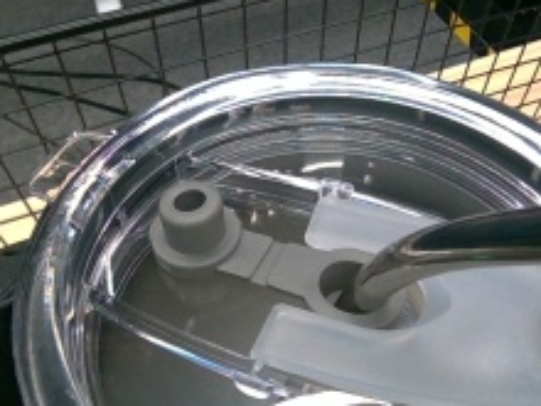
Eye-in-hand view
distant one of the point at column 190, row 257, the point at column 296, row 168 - the point at column 296, row 168
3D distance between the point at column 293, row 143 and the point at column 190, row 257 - 1.6 in
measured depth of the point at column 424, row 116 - 4.5 in
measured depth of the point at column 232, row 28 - 60.1 in
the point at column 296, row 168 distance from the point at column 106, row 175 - 1.6 in
